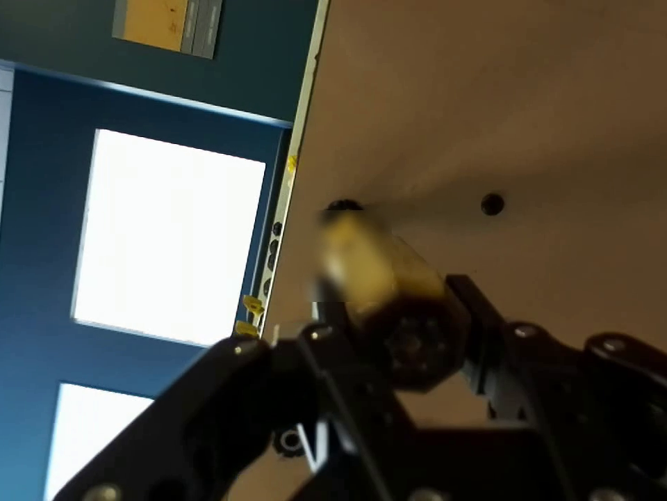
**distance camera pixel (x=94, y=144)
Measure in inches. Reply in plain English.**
The z-distance from the camera to pixel (x=94, y=144) is 103.8 in.

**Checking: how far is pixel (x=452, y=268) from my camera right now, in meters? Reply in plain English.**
The camera is separated from pixel (x=452, y=268) by 0.317 m.

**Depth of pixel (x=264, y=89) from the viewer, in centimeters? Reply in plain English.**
The range from the camera to pixel (x=264, y=89) is 180.6 cm.

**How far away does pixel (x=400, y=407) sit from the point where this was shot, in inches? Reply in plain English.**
Looking through the camera, pixel (x=400, y=407) is about 3.7 in away.

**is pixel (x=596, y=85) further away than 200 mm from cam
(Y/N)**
Y

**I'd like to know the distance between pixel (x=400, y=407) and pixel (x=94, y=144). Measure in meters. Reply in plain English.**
The direct distance between pixel (x=400, y=407) and pixel (x=94, y=144) works out to 2.909 m.

